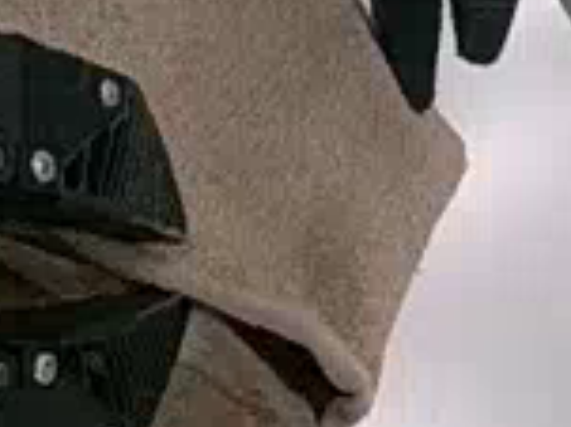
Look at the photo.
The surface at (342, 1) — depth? 12.4 inches
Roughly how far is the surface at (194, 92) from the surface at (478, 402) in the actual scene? 6.6 inches
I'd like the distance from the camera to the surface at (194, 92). 10.2 inches
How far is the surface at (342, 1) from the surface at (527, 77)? 9.0 inches
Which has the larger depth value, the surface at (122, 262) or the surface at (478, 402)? the surface at (478, 402)
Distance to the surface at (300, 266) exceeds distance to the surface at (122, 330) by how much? 3.1 inches
